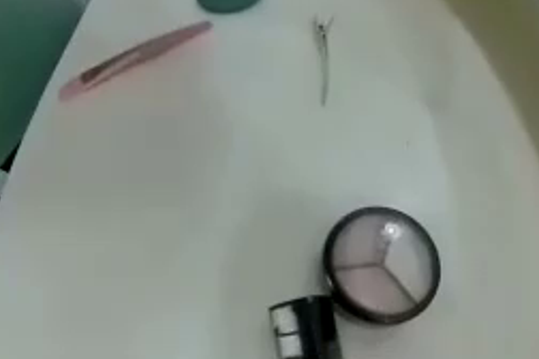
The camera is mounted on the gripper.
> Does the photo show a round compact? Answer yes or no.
Yes.
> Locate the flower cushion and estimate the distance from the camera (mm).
The camera can't see the flower cushion from here.
